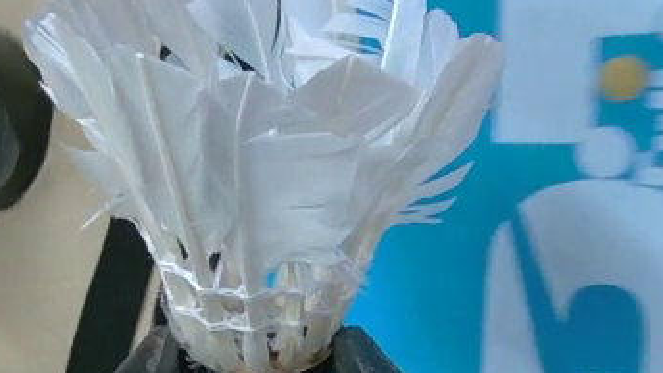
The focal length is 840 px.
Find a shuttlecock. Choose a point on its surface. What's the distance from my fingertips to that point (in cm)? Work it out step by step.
Where the fingertips would meet: pixel (258, 341), depth ≈ 15.0 cm
Shuttlecock: pixel (277, 108), depth ≈ 11.7 cm
Forward = object depth - fingertip depth = 11.7 - 15.0 = -3.3 cm
Right of the fingertips ≈ 0.3 cm
Down from the fingertips ≈ -3.6 cm
Distance = sqrt(forward^2 + right^2 + down^2) = sqrt((-3.3)^2 + 0.3^2 + (-3.6)^2) = 4.9 cm
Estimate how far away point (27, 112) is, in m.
0.270
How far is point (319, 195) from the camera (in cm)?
12.5
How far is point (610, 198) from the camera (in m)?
0.216
